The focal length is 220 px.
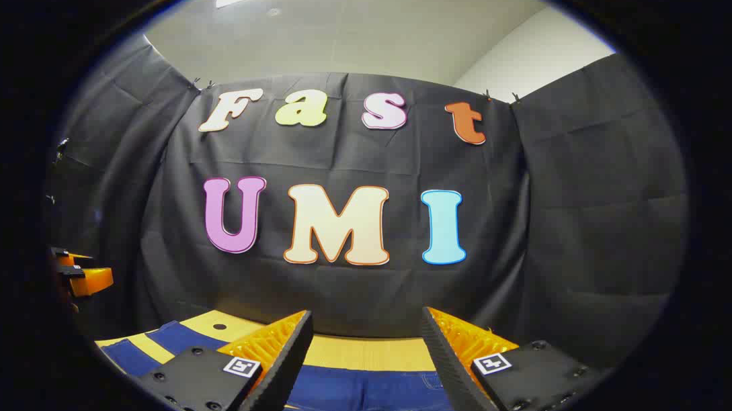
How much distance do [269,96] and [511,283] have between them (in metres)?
1.446

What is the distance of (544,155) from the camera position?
0.671 m

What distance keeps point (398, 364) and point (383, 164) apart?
0.765 metres

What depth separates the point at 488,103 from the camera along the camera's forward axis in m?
0.894

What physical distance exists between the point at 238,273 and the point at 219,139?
24.86 inches

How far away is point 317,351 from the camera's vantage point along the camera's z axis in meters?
0.508

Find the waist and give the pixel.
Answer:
(368,399)

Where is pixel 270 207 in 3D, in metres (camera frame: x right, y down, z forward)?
(-0.332, 0.003, 0.697)

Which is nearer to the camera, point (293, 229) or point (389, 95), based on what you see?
point (293, 229)

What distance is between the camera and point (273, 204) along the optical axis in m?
0.700

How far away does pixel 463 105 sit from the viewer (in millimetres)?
879

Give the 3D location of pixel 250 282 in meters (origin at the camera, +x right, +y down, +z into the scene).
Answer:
(-0.414, 0.303, 0.637)

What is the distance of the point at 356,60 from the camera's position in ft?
5.403

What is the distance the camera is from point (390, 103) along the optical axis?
865mm

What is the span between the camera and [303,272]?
655 mm

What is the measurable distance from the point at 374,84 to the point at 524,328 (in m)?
1.469

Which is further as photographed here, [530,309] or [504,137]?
[504,137]
